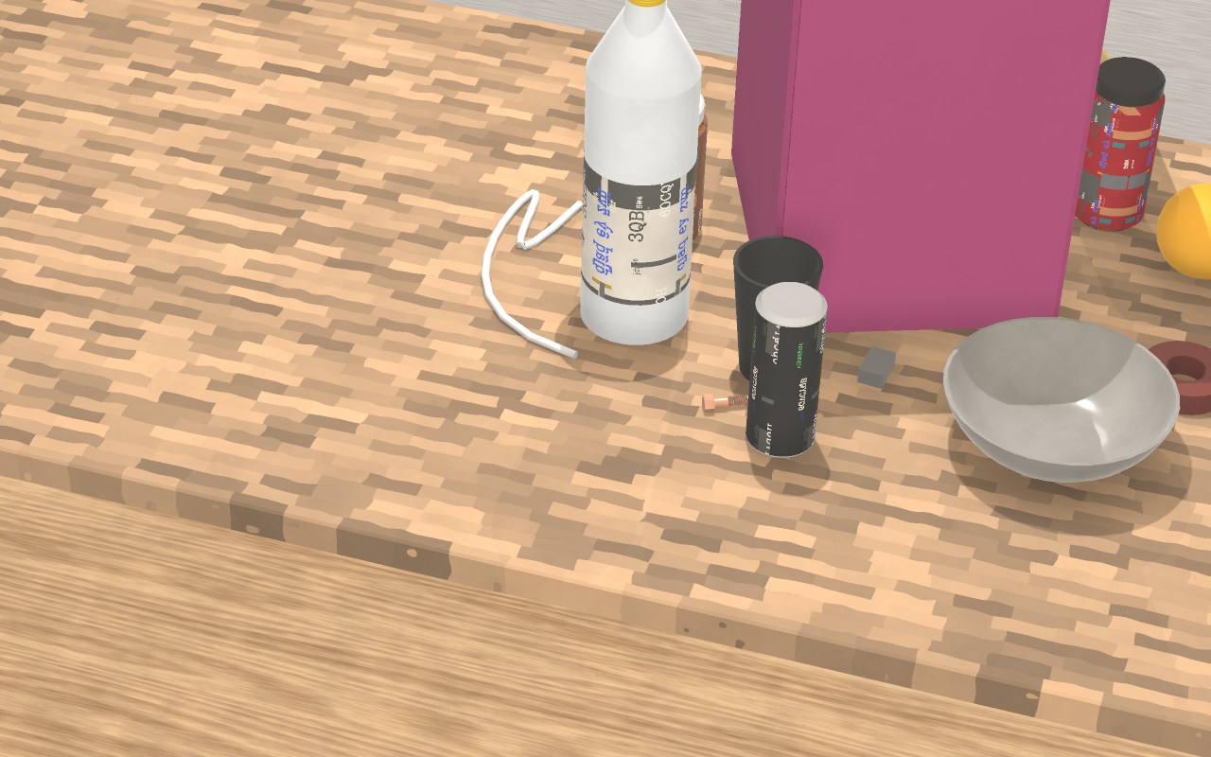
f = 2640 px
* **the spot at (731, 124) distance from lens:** 237cm
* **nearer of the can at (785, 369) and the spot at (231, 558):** the can at (785, 369)
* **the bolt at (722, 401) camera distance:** 205cm
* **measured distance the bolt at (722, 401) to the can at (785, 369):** 11cm
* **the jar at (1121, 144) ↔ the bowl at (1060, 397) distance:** 25cm
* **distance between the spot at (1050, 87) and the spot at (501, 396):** 48cm
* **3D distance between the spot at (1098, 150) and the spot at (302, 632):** 131cm
